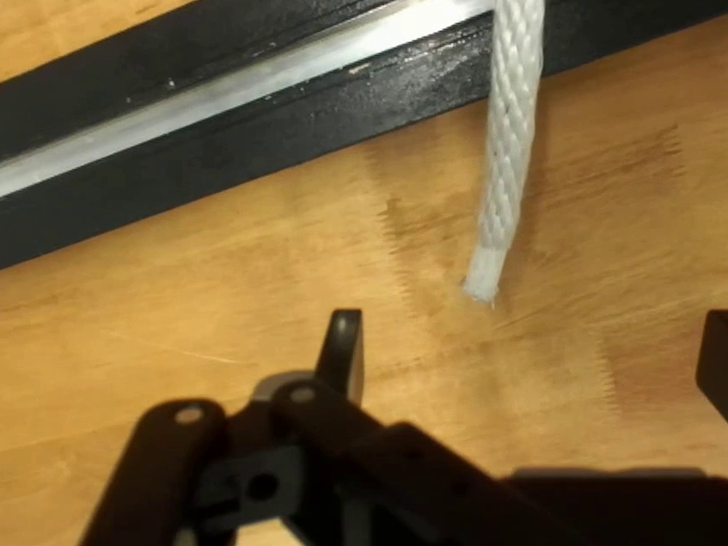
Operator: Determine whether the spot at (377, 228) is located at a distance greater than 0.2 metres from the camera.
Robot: yes
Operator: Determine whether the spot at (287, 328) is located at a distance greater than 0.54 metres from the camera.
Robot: no
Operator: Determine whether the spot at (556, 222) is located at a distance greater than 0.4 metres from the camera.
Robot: no
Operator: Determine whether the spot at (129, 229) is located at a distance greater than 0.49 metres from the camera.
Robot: no
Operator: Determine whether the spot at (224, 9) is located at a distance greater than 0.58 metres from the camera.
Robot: no
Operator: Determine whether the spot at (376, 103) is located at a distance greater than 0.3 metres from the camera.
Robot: no
